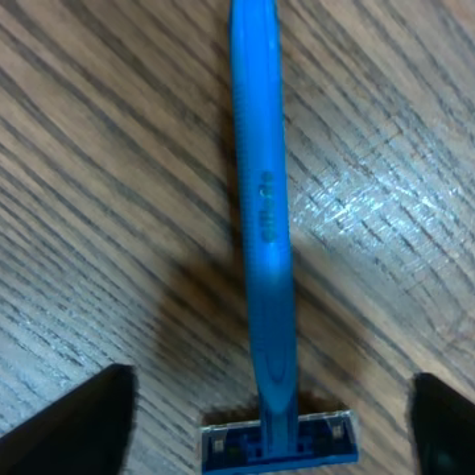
Question: Could you tell me how far to the left or right the blue razor is from the fingers in centimetres? Leave out the unit. Count right as positive.
Answer: 0.4

